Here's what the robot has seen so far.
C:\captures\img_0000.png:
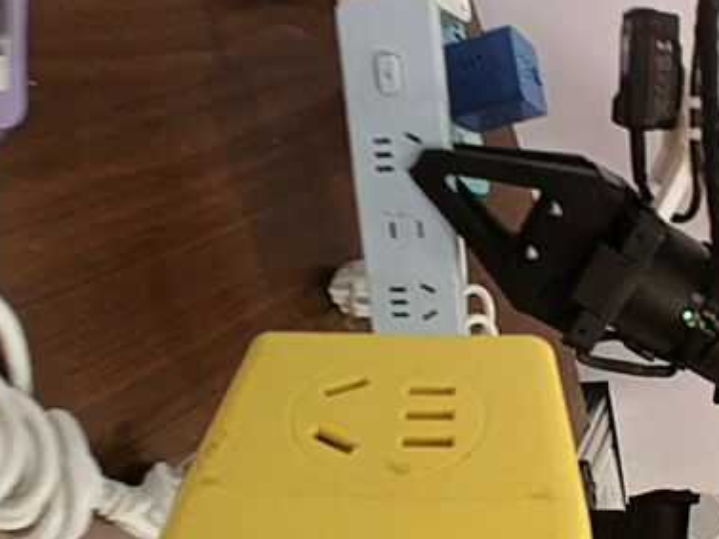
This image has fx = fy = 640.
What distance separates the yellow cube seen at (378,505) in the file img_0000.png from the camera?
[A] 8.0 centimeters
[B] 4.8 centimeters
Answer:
A
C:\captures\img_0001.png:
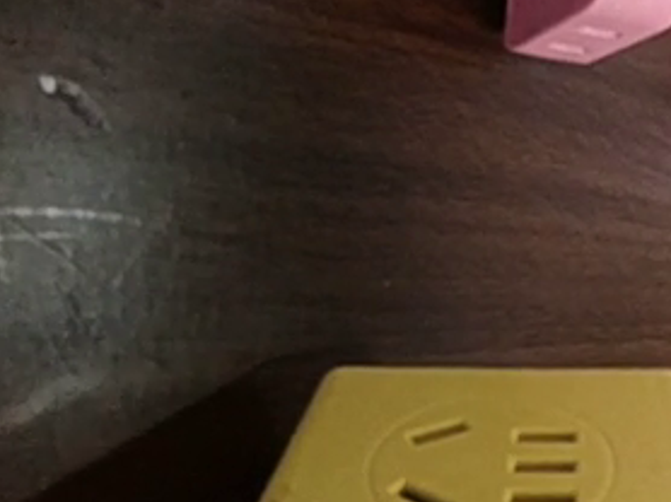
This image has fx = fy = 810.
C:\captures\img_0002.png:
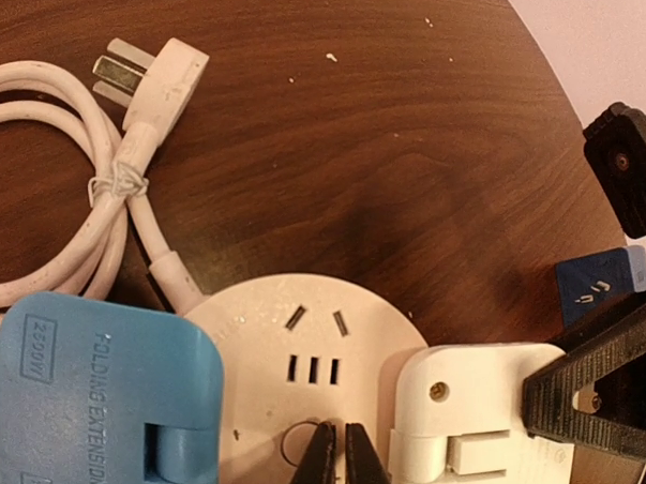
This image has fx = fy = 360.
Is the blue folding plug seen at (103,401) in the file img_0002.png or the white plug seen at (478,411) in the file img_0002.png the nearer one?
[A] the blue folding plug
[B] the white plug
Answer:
A
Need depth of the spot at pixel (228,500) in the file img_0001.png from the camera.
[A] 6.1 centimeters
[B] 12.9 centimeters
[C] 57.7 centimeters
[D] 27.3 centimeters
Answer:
B
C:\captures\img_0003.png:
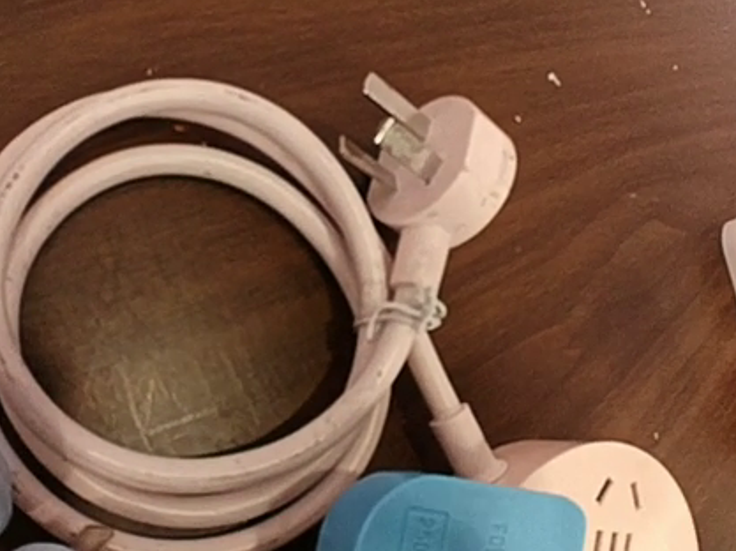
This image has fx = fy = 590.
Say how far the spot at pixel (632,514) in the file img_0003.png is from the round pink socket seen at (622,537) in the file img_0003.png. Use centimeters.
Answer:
0.7 centimeters
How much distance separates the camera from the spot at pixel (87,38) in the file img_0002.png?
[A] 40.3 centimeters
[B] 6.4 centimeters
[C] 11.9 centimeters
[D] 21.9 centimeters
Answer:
C
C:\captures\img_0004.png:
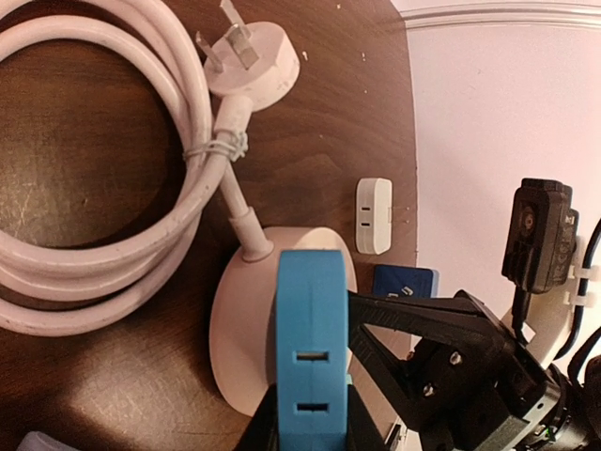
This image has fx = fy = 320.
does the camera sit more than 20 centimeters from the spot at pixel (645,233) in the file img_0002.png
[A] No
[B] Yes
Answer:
A
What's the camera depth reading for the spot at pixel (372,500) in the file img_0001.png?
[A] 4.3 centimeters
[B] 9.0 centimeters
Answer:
B
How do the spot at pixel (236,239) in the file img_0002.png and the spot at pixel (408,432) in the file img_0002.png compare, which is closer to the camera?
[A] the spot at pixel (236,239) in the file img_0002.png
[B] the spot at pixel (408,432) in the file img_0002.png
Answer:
B
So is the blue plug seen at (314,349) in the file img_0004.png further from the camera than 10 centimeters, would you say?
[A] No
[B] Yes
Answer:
A
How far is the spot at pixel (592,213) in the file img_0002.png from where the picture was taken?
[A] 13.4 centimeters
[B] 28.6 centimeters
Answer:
B
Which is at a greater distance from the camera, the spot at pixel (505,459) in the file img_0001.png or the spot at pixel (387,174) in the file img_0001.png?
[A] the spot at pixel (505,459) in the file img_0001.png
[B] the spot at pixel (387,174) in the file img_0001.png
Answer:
B
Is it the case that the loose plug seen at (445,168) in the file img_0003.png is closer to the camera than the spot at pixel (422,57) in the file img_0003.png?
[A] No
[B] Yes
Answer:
B
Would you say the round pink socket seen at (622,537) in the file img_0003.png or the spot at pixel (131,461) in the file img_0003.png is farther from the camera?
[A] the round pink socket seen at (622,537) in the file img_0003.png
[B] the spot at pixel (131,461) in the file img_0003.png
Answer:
A
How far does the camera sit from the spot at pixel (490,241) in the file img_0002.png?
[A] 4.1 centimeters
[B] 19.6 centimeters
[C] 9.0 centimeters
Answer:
B
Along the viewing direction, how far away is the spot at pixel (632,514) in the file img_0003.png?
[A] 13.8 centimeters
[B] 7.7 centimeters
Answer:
A
